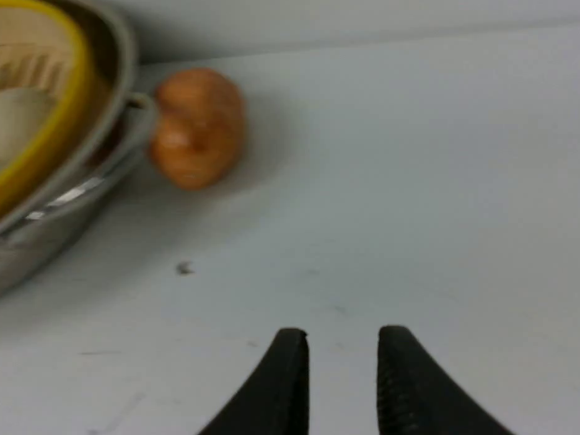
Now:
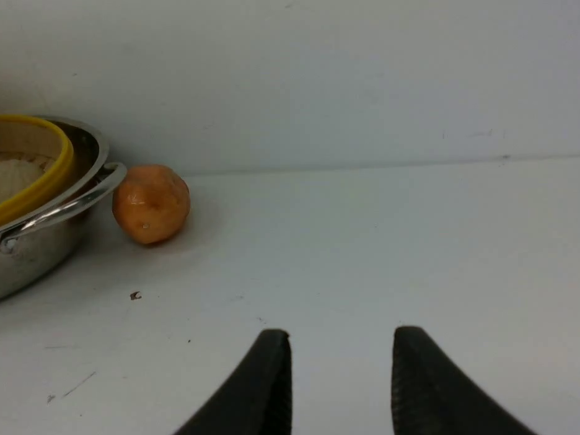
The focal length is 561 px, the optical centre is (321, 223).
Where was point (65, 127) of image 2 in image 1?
[78, 13]
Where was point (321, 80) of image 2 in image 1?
out of view
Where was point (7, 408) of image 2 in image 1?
out of view
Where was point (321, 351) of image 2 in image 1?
hidden
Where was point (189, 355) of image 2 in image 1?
hidden
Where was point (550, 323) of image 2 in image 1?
out of view
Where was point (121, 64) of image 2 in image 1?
out of view
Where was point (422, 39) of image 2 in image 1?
out of view
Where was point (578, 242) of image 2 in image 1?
out of view
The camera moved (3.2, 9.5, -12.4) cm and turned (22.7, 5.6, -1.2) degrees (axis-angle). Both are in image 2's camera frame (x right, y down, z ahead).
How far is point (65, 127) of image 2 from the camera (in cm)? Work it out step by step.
In image 1: (78, 13)
Lens distortion: small
Without the rotation = (78, 13) rotated by (-22.7, -5.6, 1.2) degrees = (31, 235)
Parallax in y = 235 - 127 = 108 px
Pixels from centre = 235 - 223 = 12 px
Depth = (focal length * move down - pixels from centre * move ahead) / parallax = (561 * 9.5 - 12 * (-12.4)) / 108 = (5329.5 - (-148.8)) / 108 = 5478.3 / 108 = 50.7 cm
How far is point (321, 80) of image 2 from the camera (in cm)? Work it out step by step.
In image 1: out of view, so can't triangulate
Depth by eye ≈ 51.5 cm
